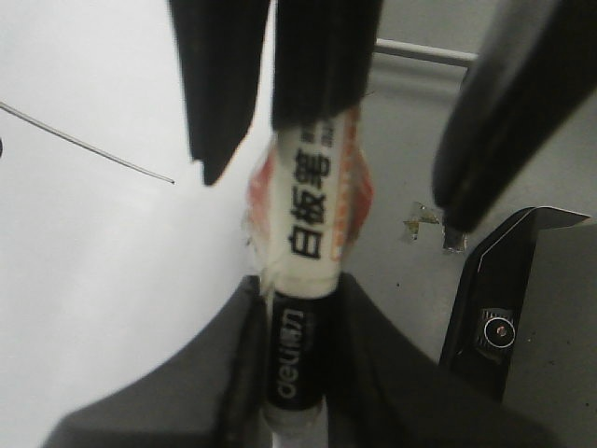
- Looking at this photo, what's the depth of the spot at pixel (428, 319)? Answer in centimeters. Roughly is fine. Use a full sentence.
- The range from the camera to the spot at pixel (428, 319) is 102 cm.
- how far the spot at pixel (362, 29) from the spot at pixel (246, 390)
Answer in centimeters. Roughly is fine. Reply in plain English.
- Straight-line distance, the spot at pixel (362, 29) to the spot at pixel (246, 390): 6 cm.
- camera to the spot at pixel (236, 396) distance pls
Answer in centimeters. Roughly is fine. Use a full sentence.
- The spot at pixel (236, 396) appears at a camera distance of 7 cm.
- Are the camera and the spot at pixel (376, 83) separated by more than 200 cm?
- Nope
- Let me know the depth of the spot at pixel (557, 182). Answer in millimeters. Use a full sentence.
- The spot at pixel (557, 182) appears at a camera distance of 1106 mm.
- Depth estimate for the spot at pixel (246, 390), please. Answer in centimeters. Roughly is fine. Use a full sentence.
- The spot at pixel (246, 390) lies at roughly 8 cm from the camera.
